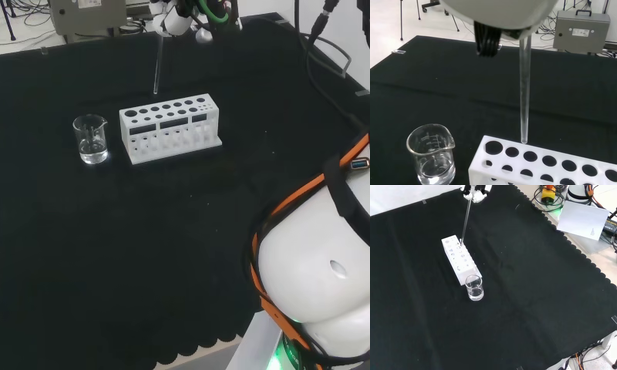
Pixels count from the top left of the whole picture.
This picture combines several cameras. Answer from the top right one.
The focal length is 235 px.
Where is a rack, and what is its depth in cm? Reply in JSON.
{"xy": [543, 166], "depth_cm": 35.6}
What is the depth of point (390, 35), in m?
2.66
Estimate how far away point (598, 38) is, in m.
1.96
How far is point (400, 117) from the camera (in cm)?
56.4
